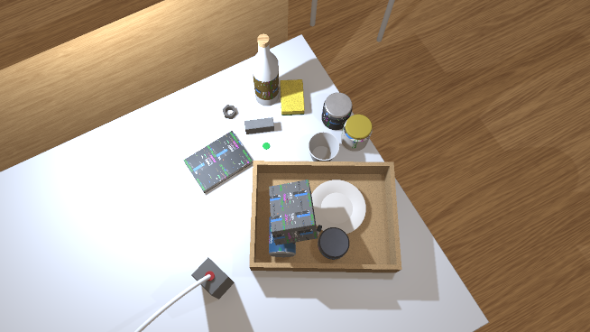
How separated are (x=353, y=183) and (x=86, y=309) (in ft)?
2.72

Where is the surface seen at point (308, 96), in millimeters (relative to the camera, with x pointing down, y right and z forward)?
(-220, 44, 1462)

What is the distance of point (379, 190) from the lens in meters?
1.36

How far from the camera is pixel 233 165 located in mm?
1355

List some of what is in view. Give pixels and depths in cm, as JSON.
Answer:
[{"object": "sponge", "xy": [292, 97], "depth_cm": 142.5}, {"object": "jar", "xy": [336, 110], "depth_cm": 134.1}, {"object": "box", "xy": [292, 213], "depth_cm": 117.0}, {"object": "bottle", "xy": [265, 73], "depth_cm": 126.9}]

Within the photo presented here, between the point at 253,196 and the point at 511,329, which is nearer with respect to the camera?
the point at 253,196

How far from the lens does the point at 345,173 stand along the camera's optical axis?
1371mm

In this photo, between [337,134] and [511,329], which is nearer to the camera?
[337,134]

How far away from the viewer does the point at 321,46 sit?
253.1cm

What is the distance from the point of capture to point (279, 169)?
1.33m

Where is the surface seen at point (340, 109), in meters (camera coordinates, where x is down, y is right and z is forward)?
(-0.165, 0.133, 1.342)

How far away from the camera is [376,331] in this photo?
4.023 feet

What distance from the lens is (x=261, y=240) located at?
4.260ft

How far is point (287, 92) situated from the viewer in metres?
1.43

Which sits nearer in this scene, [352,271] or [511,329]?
[352,271]

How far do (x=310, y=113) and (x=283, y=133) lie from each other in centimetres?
10.9

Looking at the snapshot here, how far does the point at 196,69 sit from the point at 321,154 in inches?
22.82

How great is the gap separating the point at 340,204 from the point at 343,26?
1.54 m
